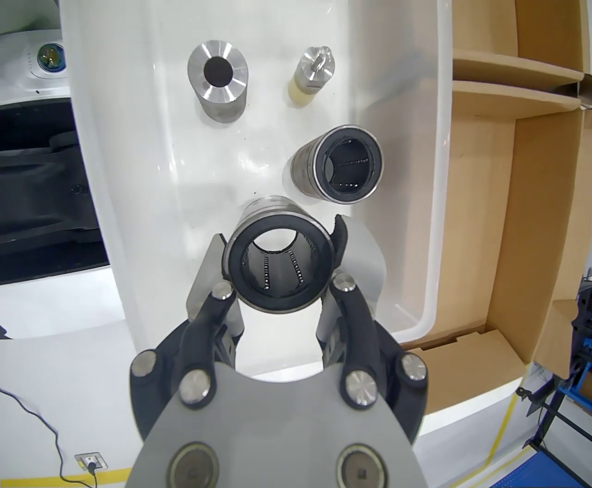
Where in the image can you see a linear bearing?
(280, 272)

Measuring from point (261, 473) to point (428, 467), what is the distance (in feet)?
7.998

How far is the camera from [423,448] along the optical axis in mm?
1367

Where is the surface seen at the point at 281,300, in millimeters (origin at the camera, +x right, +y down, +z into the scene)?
(-4, 31, 106)

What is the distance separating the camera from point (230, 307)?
8.6 cm

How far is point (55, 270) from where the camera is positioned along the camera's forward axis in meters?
0.406

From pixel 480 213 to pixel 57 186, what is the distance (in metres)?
0.743

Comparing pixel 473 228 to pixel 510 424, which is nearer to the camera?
pixel 473 228

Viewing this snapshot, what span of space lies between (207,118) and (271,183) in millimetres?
78

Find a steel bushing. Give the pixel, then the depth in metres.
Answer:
(219,85), 0.143 metres

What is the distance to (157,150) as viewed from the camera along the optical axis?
0.186 m

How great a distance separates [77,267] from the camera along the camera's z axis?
0.414 meters

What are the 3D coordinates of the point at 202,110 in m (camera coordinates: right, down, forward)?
(-0.074, -0.106, 0.186)

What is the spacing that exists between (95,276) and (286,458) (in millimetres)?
538

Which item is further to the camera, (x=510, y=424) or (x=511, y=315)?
(x=510, y=424)

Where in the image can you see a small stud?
[315, 70]

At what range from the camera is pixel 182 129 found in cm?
18.7

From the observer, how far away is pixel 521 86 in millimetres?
199

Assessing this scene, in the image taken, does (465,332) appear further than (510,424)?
No

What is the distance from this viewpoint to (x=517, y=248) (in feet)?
0.879
